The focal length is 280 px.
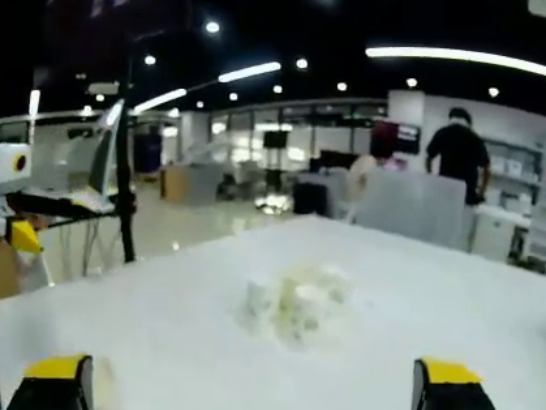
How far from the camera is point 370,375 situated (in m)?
0.30

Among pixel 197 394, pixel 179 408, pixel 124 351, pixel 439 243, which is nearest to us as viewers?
pixel 179 408

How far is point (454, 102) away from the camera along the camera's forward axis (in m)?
4.04

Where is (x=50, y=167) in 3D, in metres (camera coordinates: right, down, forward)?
(-4.916, -1.021, 4.683)

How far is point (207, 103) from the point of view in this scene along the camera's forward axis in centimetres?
574.3

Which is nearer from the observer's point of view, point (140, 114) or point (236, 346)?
point (236, 346)

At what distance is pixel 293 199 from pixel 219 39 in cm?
295.2

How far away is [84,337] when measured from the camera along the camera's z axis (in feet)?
1.01

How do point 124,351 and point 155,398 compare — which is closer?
point 155,398

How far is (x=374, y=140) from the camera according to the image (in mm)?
2817

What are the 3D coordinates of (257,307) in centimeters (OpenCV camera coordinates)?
(-2.1, 14.6, 37.7)

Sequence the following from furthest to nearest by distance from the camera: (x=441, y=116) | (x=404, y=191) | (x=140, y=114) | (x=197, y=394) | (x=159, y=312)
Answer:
1. (x=140, y=114)
2. (x=441, y=116)
3. (x=404, y=191)
4. (x=159, y=312)
5. (x=197, y=394)

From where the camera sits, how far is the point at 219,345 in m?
0.35

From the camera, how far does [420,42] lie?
290.5 cm

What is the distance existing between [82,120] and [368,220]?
21.710 feet

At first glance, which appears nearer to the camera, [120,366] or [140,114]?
[120,366]

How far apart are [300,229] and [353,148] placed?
16.885ft

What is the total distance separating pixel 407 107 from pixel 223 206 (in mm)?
4080

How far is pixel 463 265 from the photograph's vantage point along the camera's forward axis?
71.0cm

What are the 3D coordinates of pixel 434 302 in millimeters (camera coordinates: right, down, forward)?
(351, 194, 493)

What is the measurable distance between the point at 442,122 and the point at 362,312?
508.7cm

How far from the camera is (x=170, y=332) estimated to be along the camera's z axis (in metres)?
0.36

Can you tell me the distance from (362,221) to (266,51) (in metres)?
3.97
